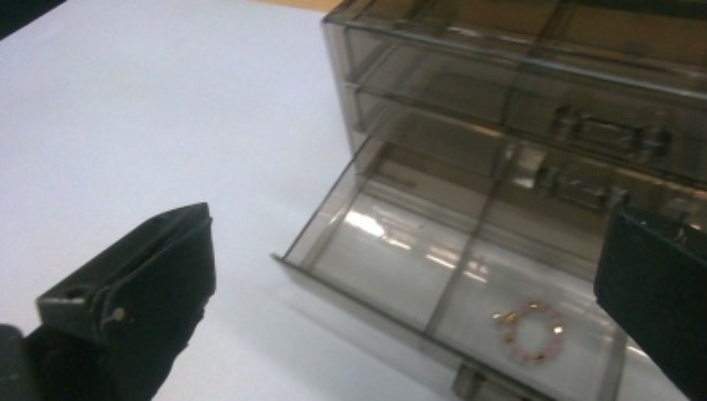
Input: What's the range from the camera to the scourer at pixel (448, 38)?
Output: I don't see the scourer anywhere in the frame.
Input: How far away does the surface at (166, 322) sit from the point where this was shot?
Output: 0.072 meters
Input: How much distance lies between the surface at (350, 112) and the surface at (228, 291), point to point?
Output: 0.117 meters
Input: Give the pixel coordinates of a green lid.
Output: I can't answer that: there isn't a green lid in the photo.
